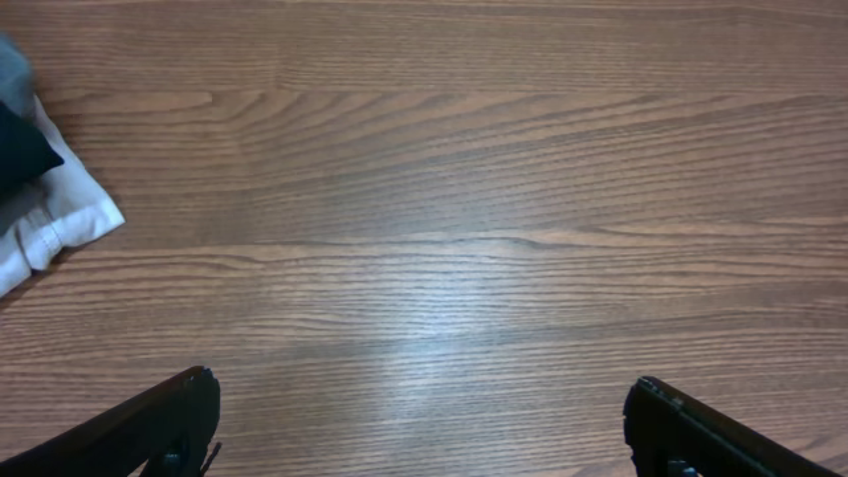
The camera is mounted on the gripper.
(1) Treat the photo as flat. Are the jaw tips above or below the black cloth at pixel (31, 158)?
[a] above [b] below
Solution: b
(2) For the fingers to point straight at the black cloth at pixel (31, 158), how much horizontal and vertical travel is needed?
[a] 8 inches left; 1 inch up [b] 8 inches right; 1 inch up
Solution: a
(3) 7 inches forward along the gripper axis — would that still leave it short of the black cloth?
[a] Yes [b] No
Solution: b
